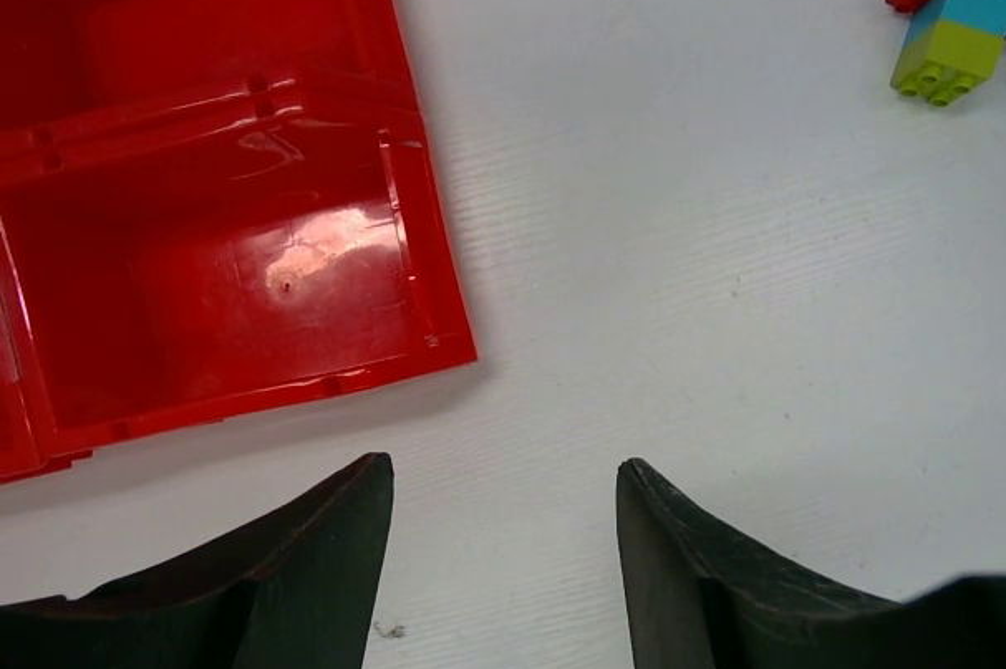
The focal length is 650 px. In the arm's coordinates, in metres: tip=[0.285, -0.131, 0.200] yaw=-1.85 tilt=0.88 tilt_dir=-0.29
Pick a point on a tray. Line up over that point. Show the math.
Tray: at (217, 237)
Going straight down, the gripper lands at: (508, 427)
Offset right in the image: about -0.148 m
Offset up in the image: about 0.095 m
Image right, in the arm's axes = (cos(yaw), sin(yaw)) = (cos(-1.85), sin(-1.85)) = (-0.276, -0.961)
Image up, in the arm's axes = (-sin(yaw), cos(yaw)) = (0.961, -0.276)
Move = offset right * image right + offset up * image up = -0.148 * (-0.276, -0.961) + 0.095 * (0.961, -0.276) = (0.132, 0.116) m
Target = tip + move = (0.285, -0.131) + (0.132, 0.116) = (0.417, -0.015) m
Distance to move = sqrt(0.132^2 + 0.116^2) = 0.176 m
Lined up already (within 0.02 m)? 0.176 >= 0.02, so no
